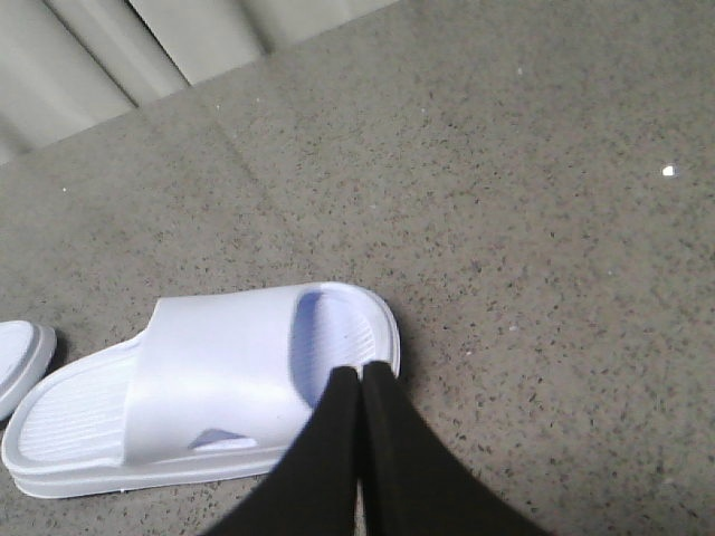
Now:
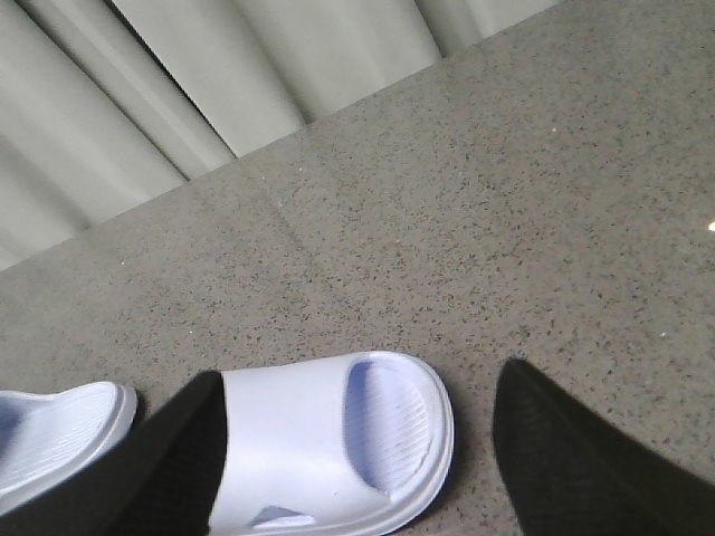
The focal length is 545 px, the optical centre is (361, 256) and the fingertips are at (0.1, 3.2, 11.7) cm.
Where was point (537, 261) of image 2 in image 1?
[494, 200]
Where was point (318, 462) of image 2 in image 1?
[263, 387]
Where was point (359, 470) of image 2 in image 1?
[304, 395]
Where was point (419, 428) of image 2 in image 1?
[366, 356]
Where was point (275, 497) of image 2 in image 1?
[216, 420]
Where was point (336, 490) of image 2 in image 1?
[280, 414]
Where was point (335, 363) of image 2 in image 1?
[285, 293]
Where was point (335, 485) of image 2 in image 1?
[279, 409]
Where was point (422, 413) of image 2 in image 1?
[370, 342]
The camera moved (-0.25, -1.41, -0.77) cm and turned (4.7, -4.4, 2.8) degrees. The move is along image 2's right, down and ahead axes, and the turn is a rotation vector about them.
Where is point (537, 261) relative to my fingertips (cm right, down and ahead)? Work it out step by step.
Match in image 1: (494, 200)
Lens distortion: small
Corrected for the turn = (494, 200) rotated by (-4.7, 4.4, -2.8) degrees = (537, 237)
Disparity in y = 237 - 261 = -24 px
Pixels from centre = 237 - 256 = -19 px
Depth = (focal length * move down - pixels from centre * move ahead) / disparity = (545 * (-1.41) - (-19) * (-0.77)) / (-24) = (-768.45 - 14.63) / (-24) = -783.08 / (-24) = 32.6 cm
Right of the camera = (x - centre x) * depth / focal length = (537 - 361) * 32.6 / 545 = 10.5 cm
Down from the camera = (y - centre y) * depth / focal length = (261 - 256) * 32.6 / 545 = 0.3 cm
From the fingertips = (right, down, depth) - fingertips = (10.5, 0.3, 32.6) - (0.1, 3.2, 11.7) = (10.4, -2.9, 20.9) cm
Is that point where the fingertips would close? no
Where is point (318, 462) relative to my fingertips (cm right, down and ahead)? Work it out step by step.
Match in image 1: (263, 387)
Lens distortion: small
Corrected for the turn = (263, 387) rotated by (-4.7, 4.4, -2.8) degrees = (312, 437)
Disparity in y = 437 - 462 = -25 px
Pixels from centre = 437 - 256 = 181 px
Depth = (focal length * move down - pixels from centre * move ahead) / disparity = (545 * (-1.41) - 181 * (-0.77)) / (-25) = (-768.45 - (-139.37)) / (-25) = -629.08 / (-25) = 25.2 cm
Right of the camera = (x - centre x) * depth / focal length = (318 - 361) * 25.2 / 545 = -2.0 cm
Down from the camera = (y - centre y) * depth / focal length = (462 - 256) * 25.2 / 545 = 9.5 cm
From the fingertips = (right, down, depth) - fingertips = (-2.0, 9.5, 25.2) - (0.1, 3.2, 11.7) = (-2.1, 6.3, 13.5) cm
Is that point where the fingertips would close? no
